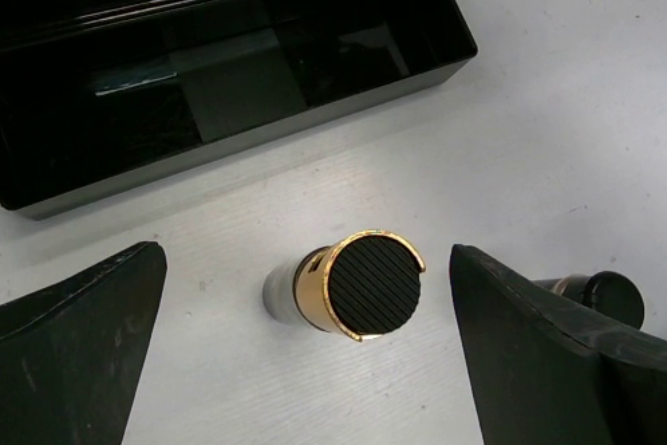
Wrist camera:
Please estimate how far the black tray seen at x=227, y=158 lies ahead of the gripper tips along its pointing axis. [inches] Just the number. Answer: 6.8
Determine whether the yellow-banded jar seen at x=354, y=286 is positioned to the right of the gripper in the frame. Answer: yes
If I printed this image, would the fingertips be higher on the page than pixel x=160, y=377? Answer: yes
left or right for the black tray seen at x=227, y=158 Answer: left
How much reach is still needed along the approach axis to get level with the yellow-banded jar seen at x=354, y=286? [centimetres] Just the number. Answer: 1.8
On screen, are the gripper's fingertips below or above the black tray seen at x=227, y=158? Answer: below
